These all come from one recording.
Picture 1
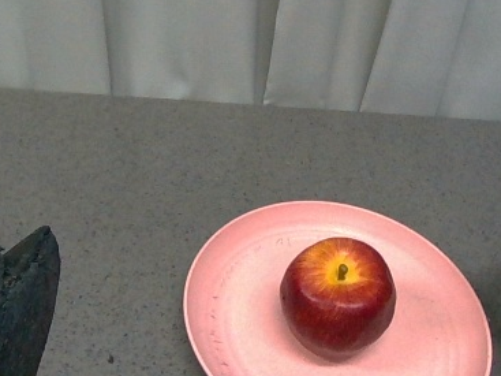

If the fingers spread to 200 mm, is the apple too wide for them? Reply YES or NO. NO
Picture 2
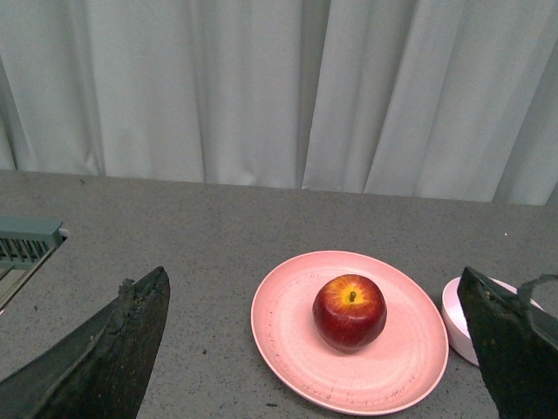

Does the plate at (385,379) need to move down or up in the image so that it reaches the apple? up
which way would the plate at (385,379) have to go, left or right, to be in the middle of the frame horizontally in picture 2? left
